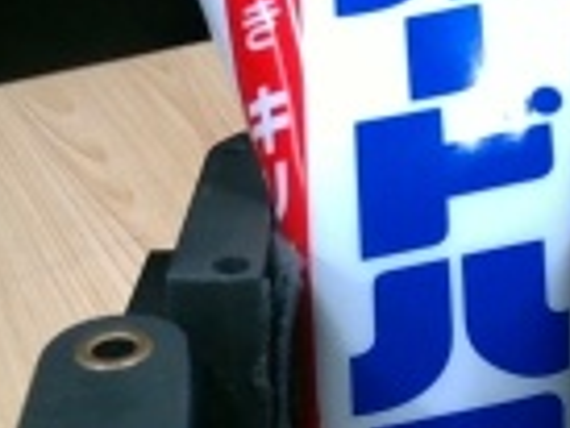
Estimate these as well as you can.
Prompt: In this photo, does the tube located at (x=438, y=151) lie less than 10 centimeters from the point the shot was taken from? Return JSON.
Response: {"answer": true}

